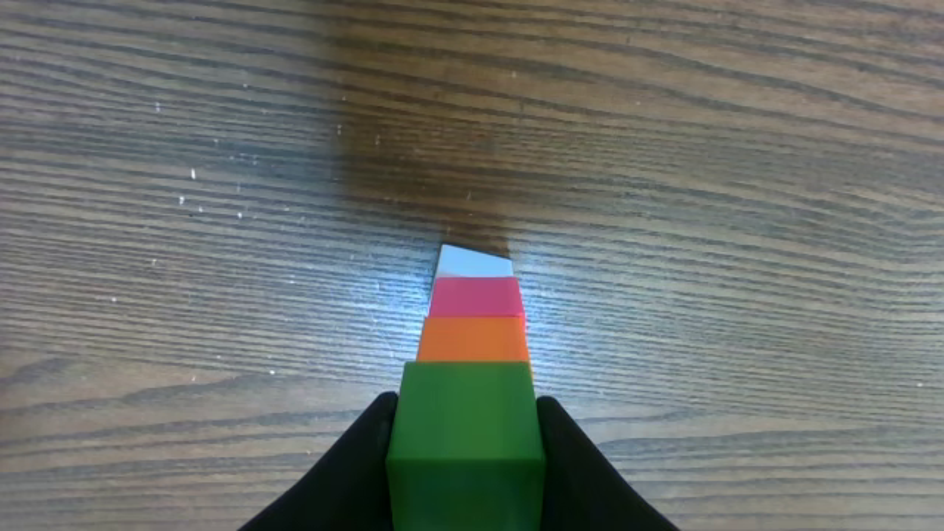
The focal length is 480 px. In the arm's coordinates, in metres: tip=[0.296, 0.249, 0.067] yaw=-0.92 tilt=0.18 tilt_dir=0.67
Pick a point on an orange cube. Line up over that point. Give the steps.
Orange cube: at (472, 339)
Going straight down, the gripper lands at: (471, 418)
Gap right in the image ≈ 0.000 m
Gap up in the image ≈ 0.012 m
Image right, in the arm's axes = (cos(yaw), sin(yaw)) = (cos(-0.92), sin(-0.92)) = (0.606, -0.796)
Image up, in the arm's axes = (-sin(yaw), cos(yaw)) = (0.796, 0.606)
Move = gap right × image right + gap up × image up = 0.000 × (0.606, -0.796) + 0.012 × (0.796, 0.606) = (0.010, 0.007) m
Goal = tip + move = (0.296, 0.249) + (0.010, 0.007) = (0.306, 0.256) m
Distance to move = √(0.010² + 0.007²) = 0.012 m
Lined up already (within 0.02 m)? 0.012 < 0.02, so yes
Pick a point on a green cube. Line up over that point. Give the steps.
Green cube: at (465, 406)
Going straight down, the gripper lands at: (471, 418)
Gap right in the image ≈ -0.001 m
Gap up in the image ≈ 0.011 m
Image right, in the arm's axes = (cos(yaw), sin(yaw)) = (cos(-0.92), sin(-0.92)) = (0.606, -0.796)
Image up, in the arm's axes = (-sin(yaw), cos(yaw)) = (0.796, 0.606)
Move = gap right × image right + gap up × image up = -0.001 × (0.606, -0.796) + 0.011 × (0.796, 0.606) = (0.008, 0.007) m
Goal = tip + move = (0.296, 0.249) + (0.008, 0.007) = (0.304, 0.256) m
Distance to move = √(0.008² + 0.007²) = 0.011 m
Lined up already (within 0.02 m)? 0.011 < 0.02, so yes
